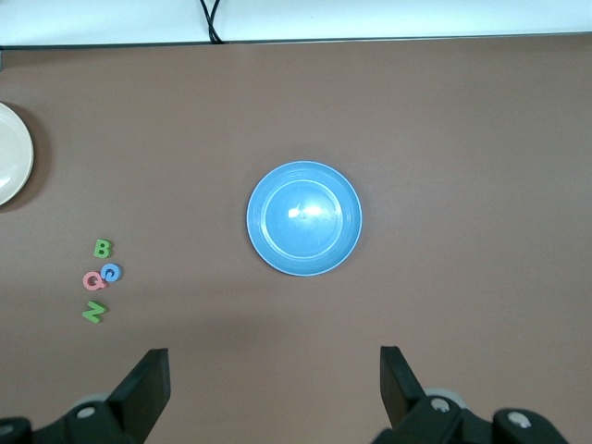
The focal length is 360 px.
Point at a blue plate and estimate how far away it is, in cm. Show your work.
Location: (305, 208)
Endpoints: (247, 218), (362, 218)
Size in pixels = 362 - 247 = 115 px
True size ≈ 19.9 cm
Distance = focal length * true size / size in pixels = 360 * 19.9 / 115 = 62.3 cm
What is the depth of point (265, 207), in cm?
63.1
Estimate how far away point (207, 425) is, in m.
0.62
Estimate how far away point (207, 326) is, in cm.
63.1
